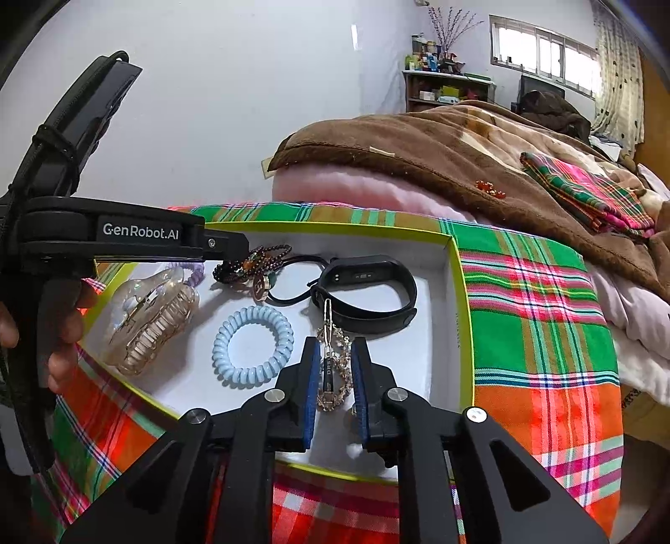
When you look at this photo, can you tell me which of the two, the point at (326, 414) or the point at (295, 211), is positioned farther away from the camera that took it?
The point at (295, 211)

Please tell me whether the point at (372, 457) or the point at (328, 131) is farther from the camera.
The point at (328, 131)

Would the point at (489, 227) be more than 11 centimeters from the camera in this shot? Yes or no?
Yes

